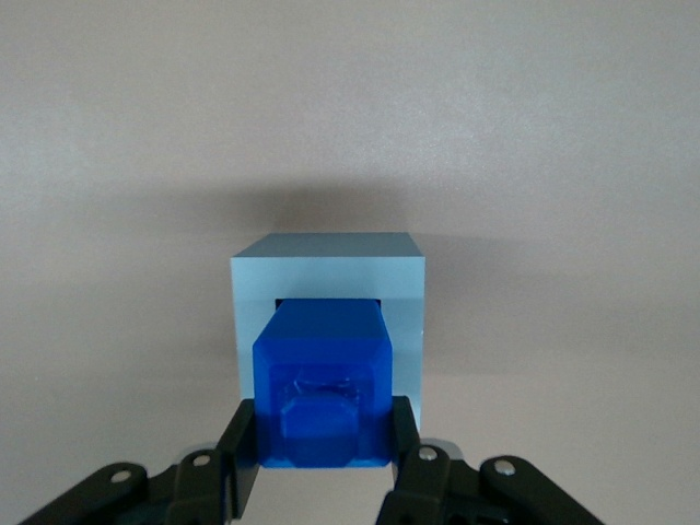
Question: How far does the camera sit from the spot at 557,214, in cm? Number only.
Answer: 26.3

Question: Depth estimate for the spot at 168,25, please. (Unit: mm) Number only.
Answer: 244

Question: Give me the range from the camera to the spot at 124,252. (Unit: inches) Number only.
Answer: 10.8

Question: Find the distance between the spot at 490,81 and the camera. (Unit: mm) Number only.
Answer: 247

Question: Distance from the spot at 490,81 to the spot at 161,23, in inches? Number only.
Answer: 7.7

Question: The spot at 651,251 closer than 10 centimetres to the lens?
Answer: no

